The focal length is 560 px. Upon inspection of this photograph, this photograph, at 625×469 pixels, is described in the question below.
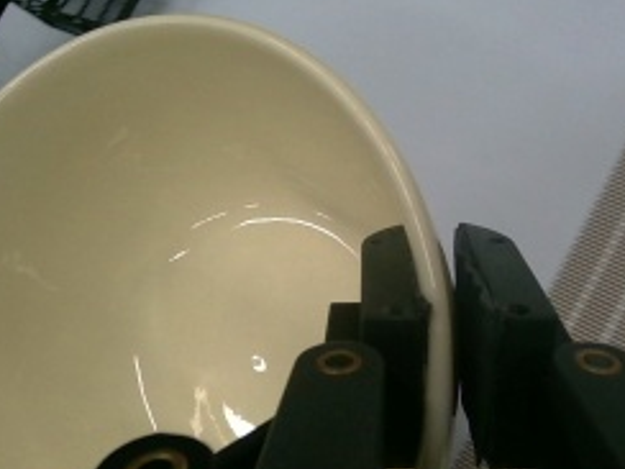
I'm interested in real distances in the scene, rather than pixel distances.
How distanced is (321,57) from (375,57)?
0.03 meters

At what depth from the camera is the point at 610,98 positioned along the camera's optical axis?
20.9 cm

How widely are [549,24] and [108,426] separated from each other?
22.8cm

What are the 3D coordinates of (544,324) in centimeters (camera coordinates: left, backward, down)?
(-3.0, -6.8, 1.2)

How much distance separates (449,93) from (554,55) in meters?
0.05

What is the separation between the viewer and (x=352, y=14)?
29.0 cm

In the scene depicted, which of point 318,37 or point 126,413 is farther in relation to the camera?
point 318,37

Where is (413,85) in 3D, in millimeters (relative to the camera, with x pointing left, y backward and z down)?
(-48, -258, -70)

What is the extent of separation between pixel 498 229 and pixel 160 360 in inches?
5.29

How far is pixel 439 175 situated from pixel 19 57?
0.35 meters

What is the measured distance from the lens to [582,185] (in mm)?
205

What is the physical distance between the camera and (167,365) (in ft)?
0.55

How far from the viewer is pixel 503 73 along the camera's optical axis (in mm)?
236

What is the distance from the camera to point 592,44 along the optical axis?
0.720 ft

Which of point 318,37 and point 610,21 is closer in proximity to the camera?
point 610,21

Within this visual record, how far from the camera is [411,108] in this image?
255 mm

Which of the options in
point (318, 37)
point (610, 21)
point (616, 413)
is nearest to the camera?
point (616, 413)

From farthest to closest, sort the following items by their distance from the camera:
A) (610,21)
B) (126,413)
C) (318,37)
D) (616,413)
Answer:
(318,37)
(610,21)
(126,413)
(616,413)

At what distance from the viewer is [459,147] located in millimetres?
237

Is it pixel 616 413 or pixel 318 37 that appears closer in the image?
pixel 616 413

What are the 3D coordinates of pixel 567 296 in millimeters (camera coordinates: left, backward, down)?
(-94, -196, 23)

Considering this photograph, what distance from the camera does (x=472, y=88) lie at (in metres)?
0.24
